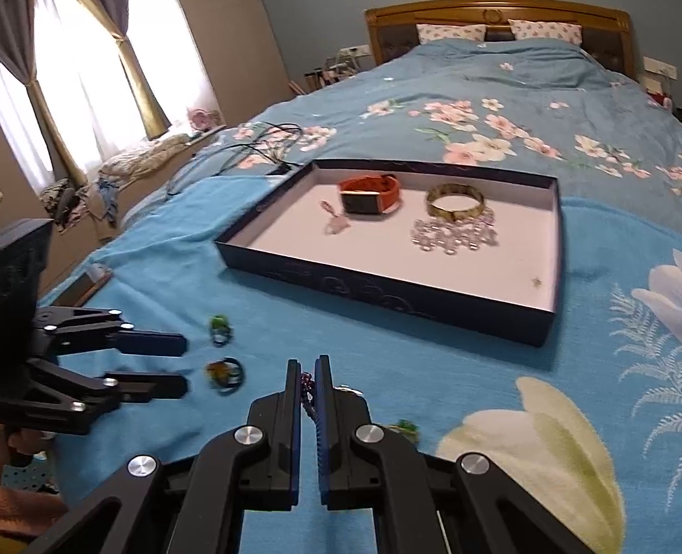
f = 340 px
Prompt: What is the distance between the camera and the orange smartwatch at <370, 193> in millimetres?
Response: roughly 328 mm

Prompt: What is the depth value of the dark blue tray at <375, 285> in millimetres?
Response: roughly 233 mm

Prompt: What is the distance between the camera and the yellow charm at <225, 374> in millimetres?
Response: roughly 217 mm

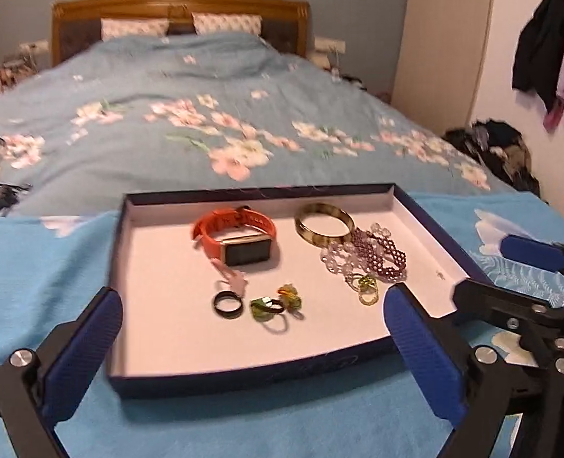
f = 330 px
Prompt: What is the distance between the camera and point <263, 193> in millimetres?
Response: roughly 321 mm

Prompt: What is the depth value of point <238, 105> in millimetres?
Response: roughly 905 mm

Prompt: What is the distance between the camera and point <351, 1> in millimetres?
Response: roughly 1965 mm

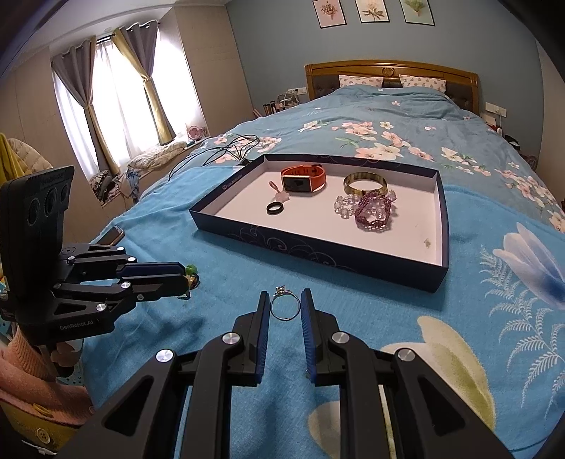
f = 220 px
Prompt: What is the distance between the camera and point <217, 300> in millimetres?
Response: roughly 191 mm

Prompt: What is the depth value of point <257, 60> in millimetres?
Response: roughly 1993 mm

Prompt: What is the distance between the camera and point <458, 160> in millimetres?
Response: roughly 516 mm

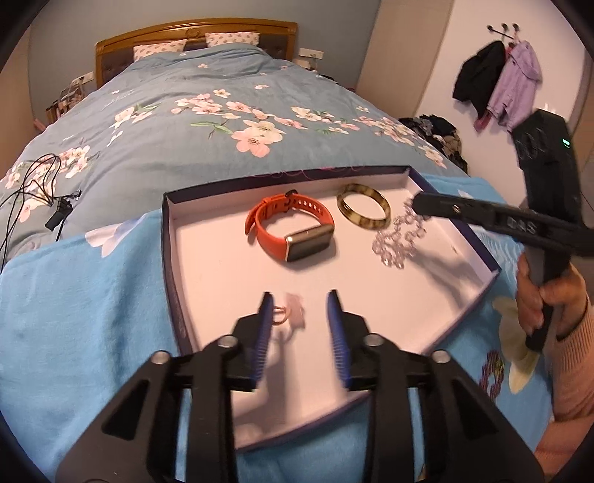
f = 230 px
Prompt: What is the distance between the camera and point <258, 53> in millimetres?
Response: roughly 1263 mm

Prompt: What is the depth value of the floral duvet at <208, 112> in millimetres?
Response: roughly 443 mm

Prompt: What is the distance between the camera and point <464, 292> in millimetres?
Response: roughly 191 mm

